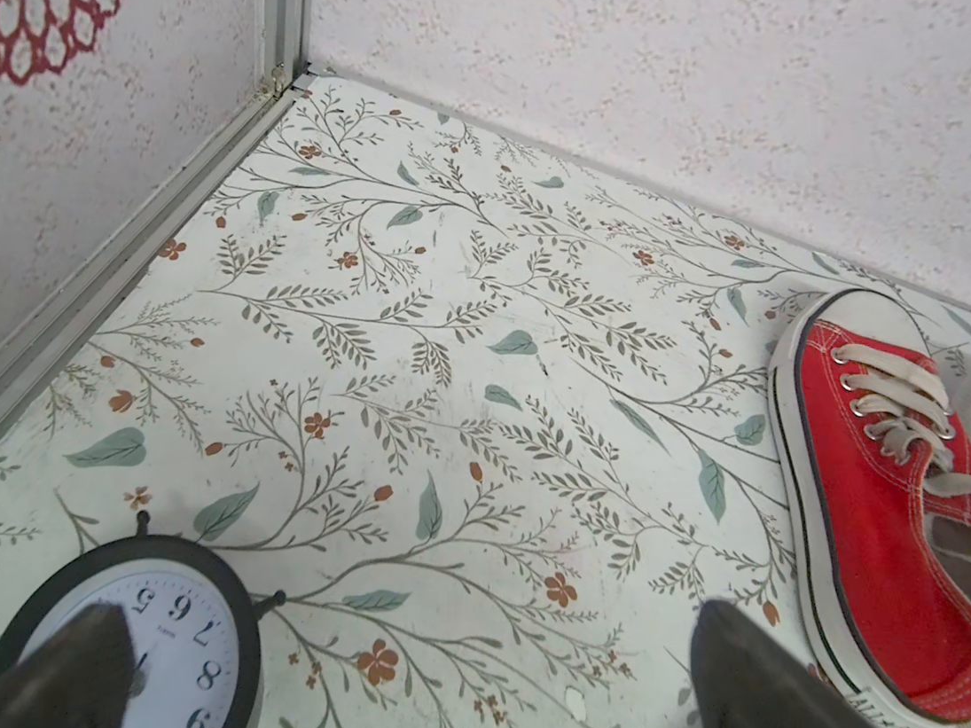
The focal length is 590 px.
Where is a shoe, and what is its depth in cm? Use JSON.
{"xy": [922, 605], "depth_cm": 24.5}
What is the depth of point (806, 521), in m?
0.298
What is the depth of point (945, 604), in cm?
24.1
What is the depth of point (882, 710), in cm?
24.8
